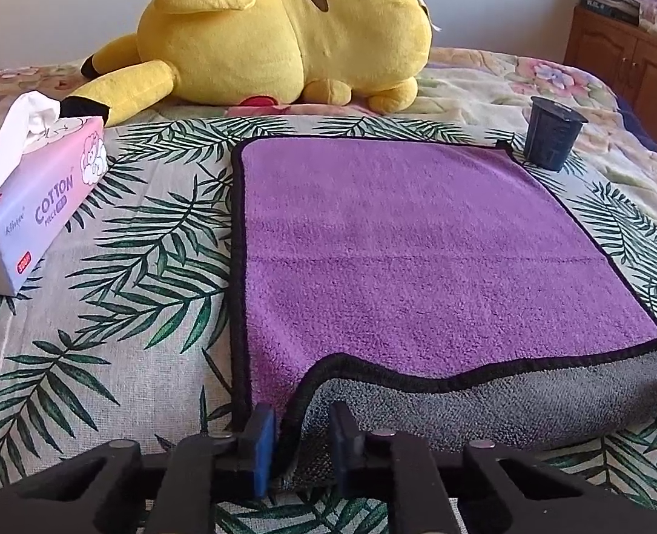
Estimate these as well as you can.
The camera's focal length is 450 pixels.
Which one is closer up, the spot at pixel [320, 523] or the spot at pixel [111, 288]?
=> The spot at pixel [320, 523]
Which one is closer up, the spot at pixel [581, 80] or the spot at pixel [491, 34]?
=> The spot at pixel [581, 80]
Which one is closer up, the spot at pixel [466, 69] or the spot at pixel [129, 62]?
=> The spot at pixel [129, 62]
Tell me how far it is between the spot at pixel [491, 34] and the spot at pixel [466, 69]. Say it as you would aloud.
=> Ninety-nine centimetres
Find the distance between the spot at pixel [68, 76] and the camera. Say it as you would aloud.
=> Sixty-two centimetres
